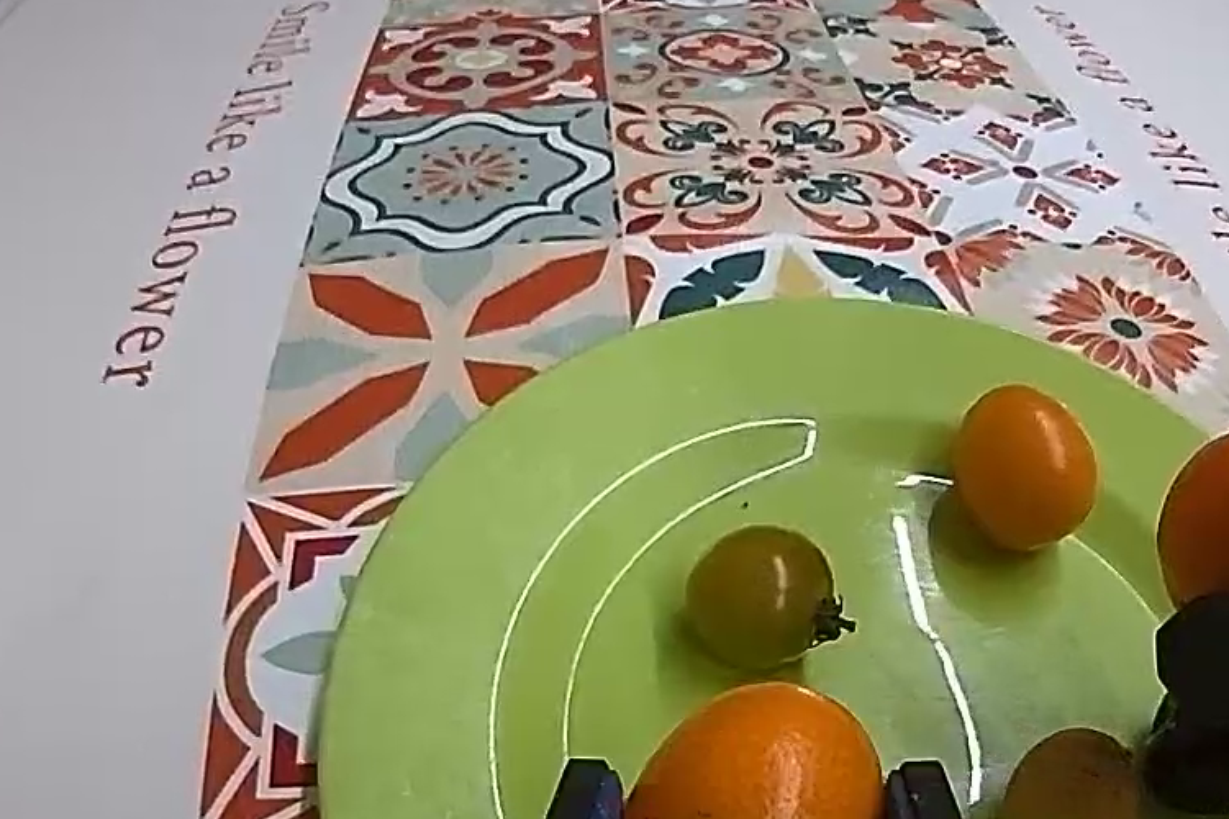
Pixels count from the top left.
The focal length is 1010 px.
Is the sign of range_to(the patterned tile-print table runner at x=667, y=66) minus range_to(the green fruit at x=759, y=598) positive or negative?
[A] positive [B] negative
=> A
Taking image rows numbered from the bottom, is the row of the patterned tile-print table runner at x=667, y=66 minus the row of the green fruit at x=759, y=598 negative or positive?
[A] negative [B] positive
=> B
